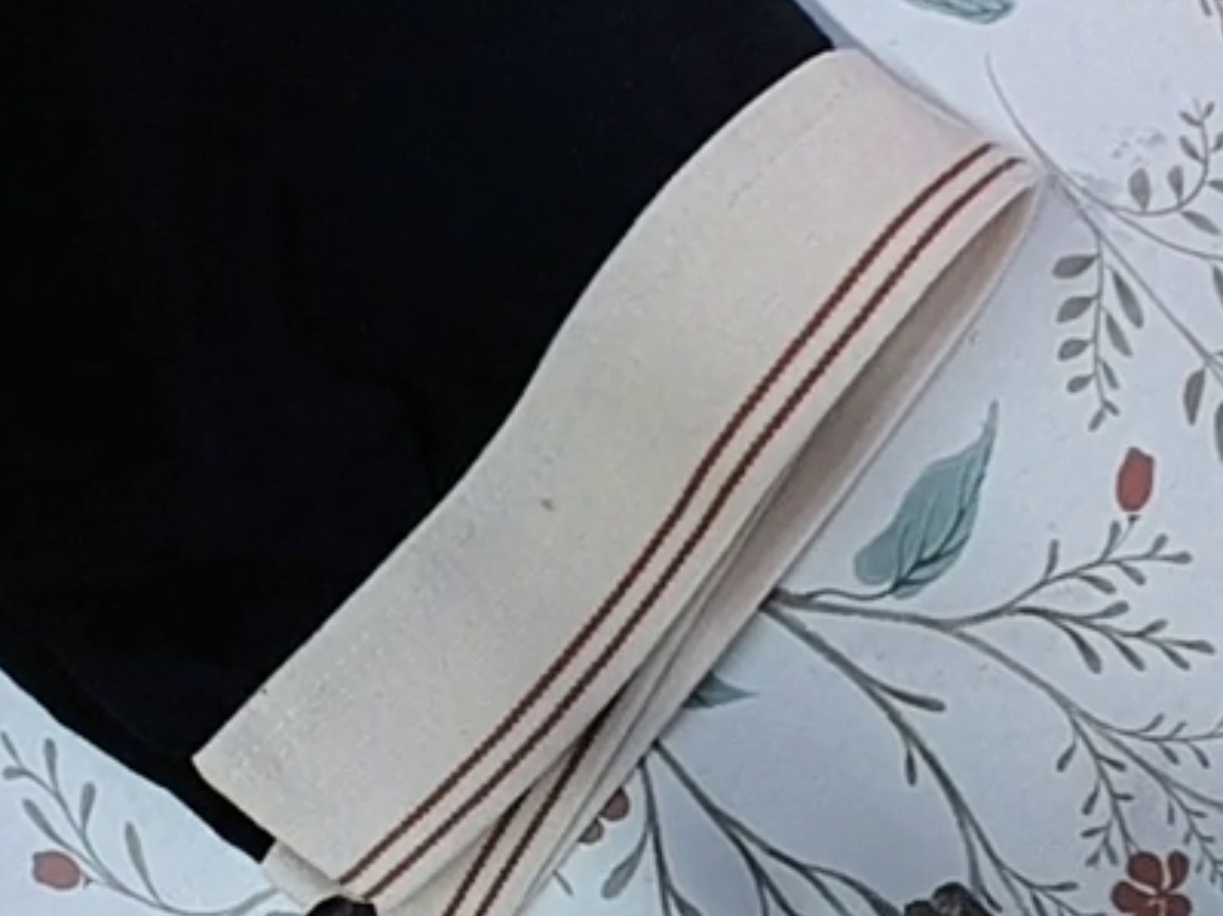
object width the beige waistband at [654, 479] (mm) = 43
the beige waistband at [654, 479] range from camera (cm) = 13.8
